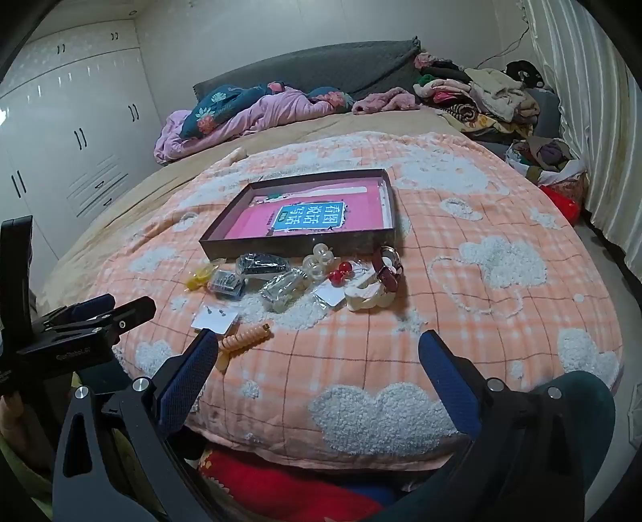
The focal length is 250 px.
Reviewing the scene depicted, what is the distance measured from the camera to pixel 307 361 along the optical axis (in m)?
0.237

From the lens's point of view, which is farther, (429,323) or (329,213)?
(329,213)

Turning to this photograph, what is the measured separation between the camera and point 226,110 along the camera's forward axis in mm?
1341

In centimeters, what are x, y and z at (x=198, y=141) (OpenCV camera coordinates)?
(-83.9, -85.6, 141.8)

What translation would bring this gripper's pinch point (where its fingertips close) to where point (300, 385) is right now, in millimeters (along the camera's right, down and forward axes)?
(-19, 84, 93)

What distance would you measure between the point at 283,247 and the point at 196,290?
0.492ft

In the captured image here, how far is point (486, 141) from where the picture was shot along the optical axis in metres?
1.231

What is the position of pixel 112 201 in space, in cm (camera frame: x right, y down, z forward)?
(-205.3, -61.9, 173.9)

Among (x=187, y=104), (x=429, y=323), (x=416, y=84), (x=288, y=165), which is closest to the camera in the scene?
(x=429, y=323)

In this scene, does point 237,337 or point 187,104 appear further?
point 187,104

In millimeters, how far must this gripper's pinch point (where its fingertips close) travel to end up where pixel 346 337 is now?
129

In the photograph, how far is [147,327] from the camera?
0.307m

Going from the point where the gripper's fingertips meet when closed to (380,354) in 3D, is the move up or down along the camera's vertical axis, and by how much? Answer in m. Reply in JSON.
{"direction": "down", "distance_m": 0.052}

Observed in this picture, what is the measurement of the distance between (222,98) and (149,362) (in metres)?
1.725

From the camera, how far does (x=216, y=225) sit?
0.413 m

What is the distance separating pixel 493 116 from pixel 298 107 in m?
1.336

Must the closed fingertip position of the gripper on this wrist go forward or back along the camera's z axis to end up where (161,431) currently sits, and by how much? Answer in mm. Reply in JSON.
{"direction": "back", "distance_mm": 75}

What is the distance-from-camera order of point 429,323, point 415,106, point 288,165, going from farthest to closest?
point 415,106 > point 288,165 > point 429,323

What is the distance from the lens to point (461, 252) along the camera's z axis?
0.292m

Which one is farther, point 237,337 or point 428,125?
point 428,125

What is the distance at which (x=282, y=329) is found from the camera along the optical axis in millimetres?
272

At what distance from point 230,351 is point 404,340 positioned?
0.627 ft

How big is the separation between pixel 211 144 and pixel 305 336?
164.8cm

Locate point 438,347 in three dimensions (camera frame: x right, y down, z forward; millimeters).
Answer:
(52, 36, 93)

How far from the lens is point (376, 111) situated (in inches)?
50.52

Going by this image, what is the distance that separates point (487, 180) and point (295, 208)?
16.72 inches

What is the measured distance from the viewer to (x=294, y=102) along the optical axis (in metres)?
1.367
